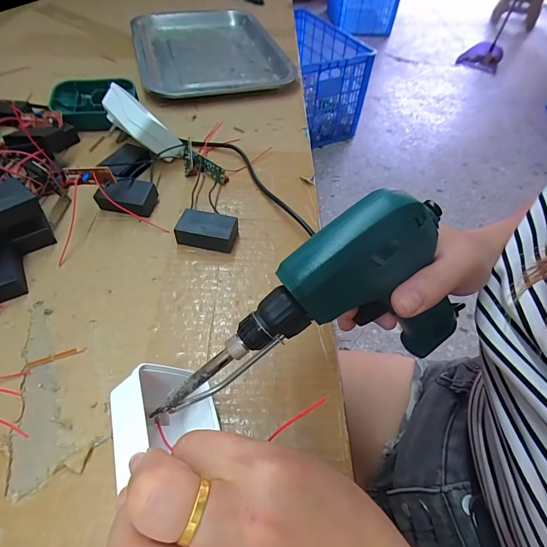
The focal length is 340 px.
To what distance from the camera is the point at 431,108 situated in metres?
2.37

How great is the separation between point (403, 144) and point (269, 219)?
1955mm

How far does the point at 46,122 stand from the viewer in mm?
367

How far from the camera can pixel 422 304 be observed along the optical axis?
198 millimetres

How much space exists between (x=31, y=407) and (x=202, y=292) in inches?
5.11

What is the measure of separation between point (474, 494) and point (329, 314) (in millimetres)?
232

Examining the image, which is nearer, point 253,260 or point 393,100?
point 253,260

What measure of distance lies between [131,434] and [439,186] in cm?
187.5

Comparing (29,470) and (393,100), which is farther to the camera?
(393,100)

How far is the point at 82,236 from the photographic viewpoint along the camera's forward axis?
303mm

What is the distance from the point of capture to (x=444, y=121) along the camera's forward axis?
88.47 inches

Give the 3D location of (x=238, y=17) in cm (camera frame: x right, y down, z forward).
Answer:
(-6.7, -48.3, 65.0)

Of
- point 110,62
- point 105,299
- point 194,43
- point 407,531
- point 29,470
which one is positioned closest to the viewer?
point 29,470

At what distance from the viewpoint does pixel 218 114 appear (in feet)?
1.41

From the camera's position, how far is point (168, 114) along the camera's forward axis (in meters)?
0.43

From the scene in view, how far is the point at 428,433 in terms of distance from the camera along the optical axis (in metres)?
0.35

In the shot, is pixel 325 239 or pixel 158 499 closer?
pixel 158 499

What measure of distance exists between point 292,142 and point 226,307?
24.1 centimetres

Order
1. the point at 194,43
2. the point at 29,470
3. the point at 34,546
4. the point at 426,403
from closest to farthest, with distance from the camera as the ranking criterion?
the point at 34,546 → the point at 29,470 → the point at 426,403 → the point at 194,43

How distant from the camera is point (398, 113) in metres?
2.33

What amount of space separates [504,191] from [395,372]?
1.76 m

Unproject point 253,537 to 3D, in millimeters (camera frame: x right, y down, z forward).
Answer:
(-6, 83, 108)

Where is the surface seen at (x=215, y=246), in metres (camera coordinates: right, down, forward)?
(-0.050, -0.023, 0.295)
